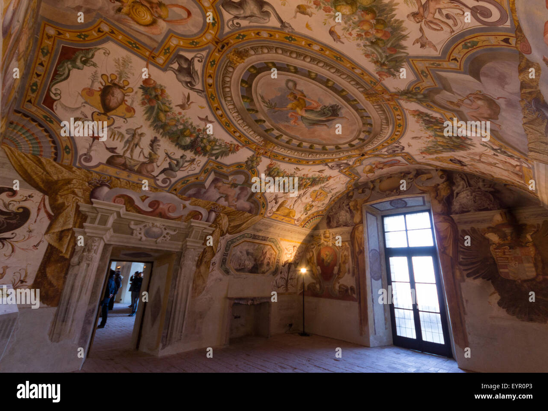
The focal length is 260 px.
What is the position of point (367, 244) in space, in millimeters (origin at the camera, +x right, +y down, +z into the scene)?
(3205, 1345, 8890)

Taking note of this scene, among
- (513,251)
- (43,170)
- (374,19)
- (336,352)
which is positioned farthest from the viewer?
(336,352)

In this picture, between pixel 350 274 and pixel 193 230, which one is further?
pixel 350 274

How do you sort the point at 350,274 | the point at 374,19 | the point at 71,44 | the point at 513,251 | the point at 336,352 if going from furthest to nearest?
the point at 350,274 → the point at 336,352 → the point at 513,251 → the point at 71,44 → the point at 374,19

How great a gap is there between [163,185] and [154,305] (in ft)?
11.3

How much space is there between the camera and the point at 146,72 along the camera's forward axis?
4.26 meters

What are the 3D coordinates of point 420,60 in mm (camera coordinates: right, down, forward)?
(1919, -1905, 3411)

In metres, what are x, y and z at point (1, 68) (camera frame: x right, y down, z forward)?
(-2.39, -1.20, 2.29)

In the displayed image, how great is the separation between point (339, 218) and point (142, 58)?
7.73 metres

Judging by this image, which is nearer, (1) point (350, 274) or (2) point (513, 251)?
(2) point (513, 251)

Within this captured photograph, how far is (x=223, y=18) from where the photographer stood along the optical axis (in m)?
3.43

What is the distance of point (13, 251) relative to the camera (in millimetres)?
4610

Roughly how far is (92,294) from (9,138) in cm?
332

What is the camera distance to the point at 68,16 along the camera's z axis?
3286 mm

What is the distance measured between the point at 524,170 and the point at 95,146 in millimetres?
8060

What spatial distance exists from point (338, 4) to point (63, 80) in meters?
4.18

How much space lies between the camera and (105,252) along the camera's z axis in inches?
233

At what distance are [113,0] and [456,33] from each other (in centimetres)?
399

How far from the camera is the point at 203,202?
685cm

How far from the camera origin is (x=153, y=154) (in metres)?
5.53

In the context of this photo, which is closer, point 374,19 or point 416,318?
point 374,19

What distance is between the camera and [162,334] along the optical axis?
6531 millimetres

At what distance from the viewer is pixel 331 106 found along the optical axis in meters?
5.00
